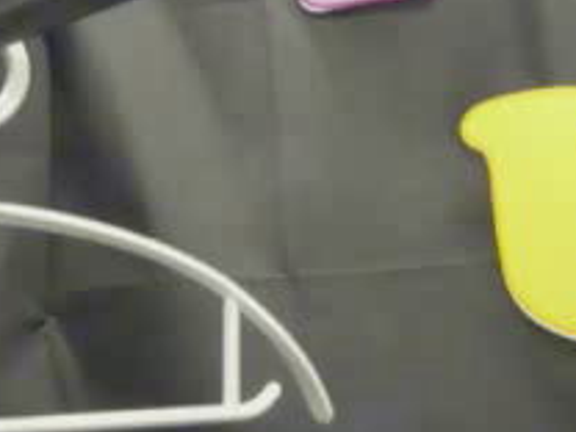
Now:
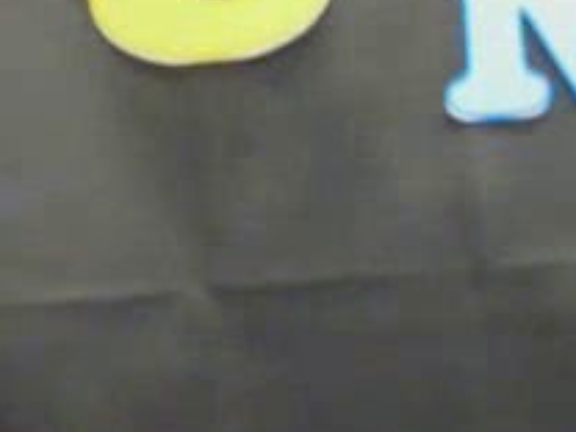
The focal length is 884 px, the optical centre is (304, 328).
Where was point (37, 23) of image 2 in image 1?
[448, 294]
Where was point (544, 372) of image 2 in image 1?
out of view
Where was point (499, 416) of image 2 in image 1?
out of view
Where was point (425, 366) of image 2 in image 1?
out of view
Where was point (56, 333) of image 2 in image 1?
out of view
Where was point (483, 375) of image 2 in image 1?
out of view
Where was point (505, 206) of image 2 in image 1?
out of view
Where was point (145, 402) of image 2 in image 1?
out of view
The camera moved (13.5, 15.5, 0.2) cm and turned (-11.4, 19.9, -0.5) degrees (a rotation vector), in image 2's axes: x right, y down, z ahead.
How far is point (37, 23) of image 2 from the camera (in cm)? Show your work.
Match in image 1: (448, 294)
Lens distortion: too large to triangulate
Depth by eye ≈ 88.0 cm
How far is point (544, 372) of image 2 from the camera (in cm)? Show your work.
Match in image 1: out of view, so can't triangulate
Depth by eye ≈ 89.6 cm
